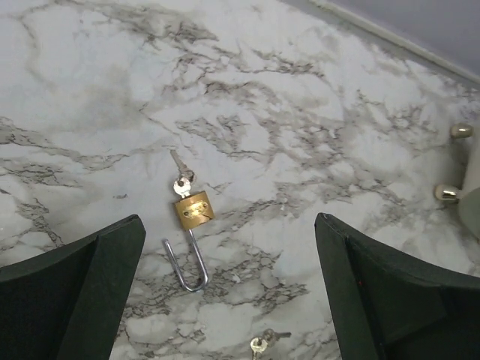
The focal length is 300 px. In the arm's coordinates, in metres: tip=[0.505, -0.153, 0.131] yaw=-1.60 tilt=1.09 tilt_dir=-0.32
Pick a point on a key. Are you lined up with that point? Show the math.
Key: pixel (259, 344)
Going straight down, the gripper lands at: (166, 222)
Error right in the image ≈ 0.093 m
Error up in the image ≈ -0.116 m
Image right, in the arm's axes = (cos(yaw), sin(yaw)) = (cos(-1.60), sin(-1.60)) = (-0.029, -1.000)
Image up, in the arm's axes = (-sin(yaw), cos(yaw)) = (1.000, -0.029)
Move = error right × image right + error up × image up = 0.093 × (-0.029, -1.000) + (-0.116) × (1.000, -0.029) = (-0.119, -0.090) m
Goal = tip + move = (0.505, -0.153) + (-0.119, -0.090) = (0.386, -0.243) m
Length of the move = √((-0.119)² + (-0.090)²) = 0.149 m
Lined up (within 0.02 m)? 0.149 ≥ 0.02, so no
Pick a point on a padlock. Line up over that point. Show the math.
Padlock: pixel (193, 209)
Going straight down, the gripper lands at: (166, 222)
Error right in the image ≈ 0.020 m
Error up in the image ≈ 0.011 m
Image right, in the arm's axes = (cos(yaw), sin(yaw)) = (cos(-1.60), sin(-1.60)) = (-0.029, -1.000)
Image up, in the arm's axes = (-sin(yaw), cos(yaw)) = (1.000, -0.029)
Move = error right × image right + error up × image up = 0.020 × (-0.029, -1.000) + 0.011 × (1.000, -0.029) = (0.010, -0.020) m
Goal = tip + move = (0.505, -0.153) + (0.010, -0.020) = (0.515, -0.173) m
Length of the move = √(0.010² + (-0.020)²) = 0.022 m
Lined up already (within 0.02 m)? 0.022 ≥ 0.02, so no
